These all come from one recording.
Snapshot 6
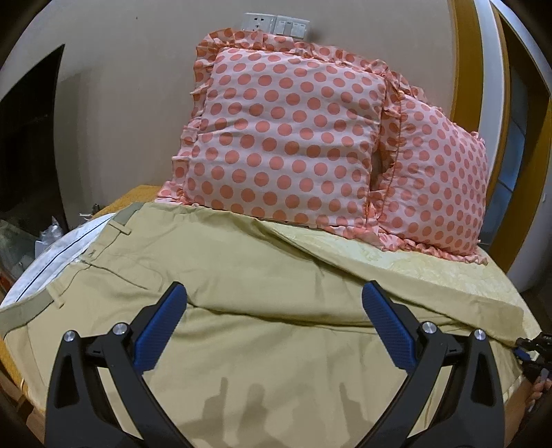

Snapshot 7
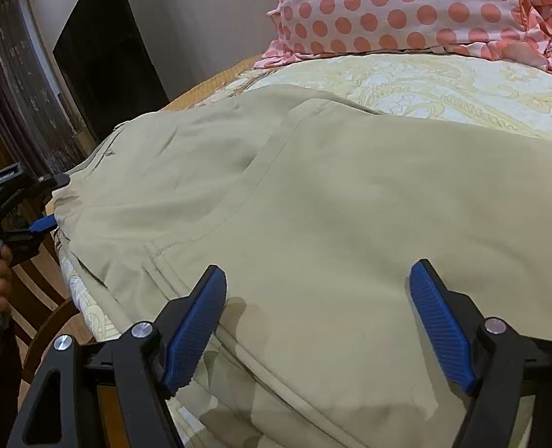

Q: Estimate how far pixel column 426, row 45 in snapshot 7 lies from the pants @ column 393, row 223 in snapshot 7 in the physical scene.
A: Just about 12.7 inches.
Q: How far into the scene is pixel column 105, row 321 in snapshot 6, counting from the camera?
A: 6.2 inches.
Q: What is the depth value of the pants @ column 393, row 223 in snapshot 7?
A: I'd say 5.3 inches.
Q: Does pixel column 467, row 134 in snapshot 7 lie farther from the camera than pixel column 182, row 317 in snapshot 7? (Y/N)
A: Y
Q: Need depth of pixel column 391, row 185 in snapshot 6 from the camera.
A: Depth: 18.2 inches.
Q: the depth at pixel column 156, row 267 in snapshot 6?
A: Approximately 9.6 inches.
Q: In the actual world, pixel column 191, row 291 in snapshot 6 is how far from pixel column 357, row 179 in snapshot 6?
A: Roughly 15.2 inches in a straight line.
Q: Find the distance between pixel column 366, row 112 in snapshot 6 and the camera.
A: It's 15.5 inches away.
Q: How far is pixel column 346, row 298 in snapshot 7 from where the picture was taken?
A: About 4.7 inches.
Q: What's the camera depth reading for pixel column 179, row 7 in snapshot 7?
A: Approximately 28.4 inches.
